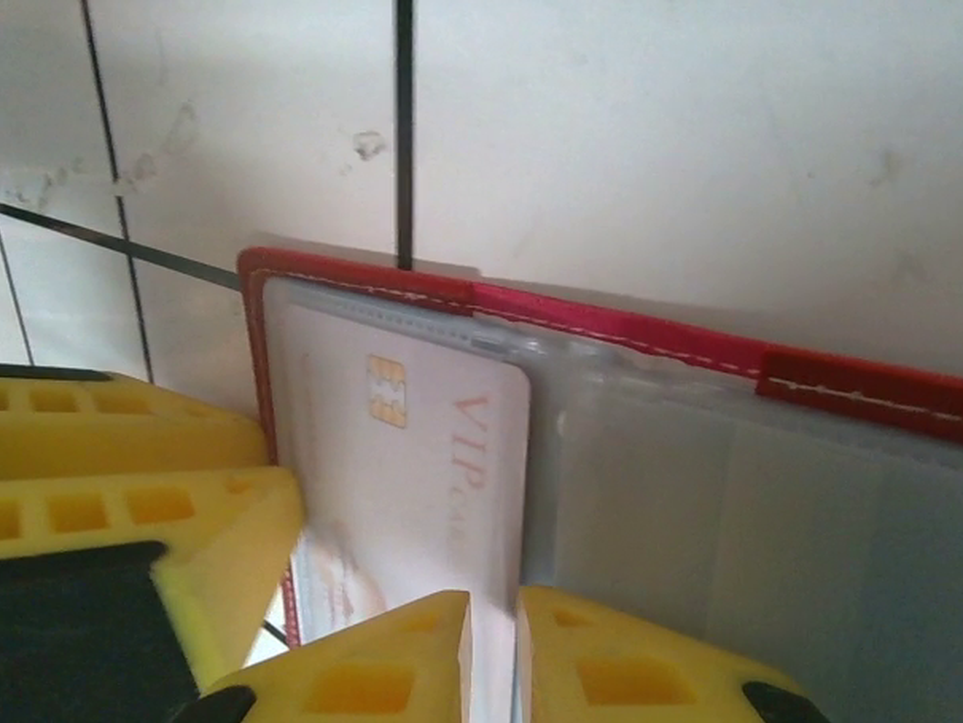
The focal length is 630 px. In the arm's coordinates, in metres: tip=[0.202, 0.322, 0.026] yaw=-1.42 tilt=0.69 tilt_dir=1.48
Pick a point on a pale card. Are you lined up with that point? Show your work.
Pale card: at (435, 480)
Going straight down, the gripper lands at: (525, 594)
Error right in the picture ~ -0.018 m
Error up in the picture ~ 0.015 m
Picture right, in the arm's axes = (cos(yaw), sin(yaw)) = (cos(-1.42), sin(-1.42)) = (0.150, -0.989)
Picture up, in the arm's axes = (-sin(yaw), cos(yaw)) = (0.989, 0.150)
Move = error right * picture right + error up * picture up = -0.018 * (0.150, -0.989) + 0.015 * (0.989, 0.150) = (0.012, 0.020) m
Goal = tip + move = (0.202, 0.322) + (0.012, 0.020) = (0.214, 0.342) m
Length of the move = sqrt(0.012**2 + 0.020**2) = 0.023 m
Lined up (within 0.02 m)? 0.023 >= 0.02, so no
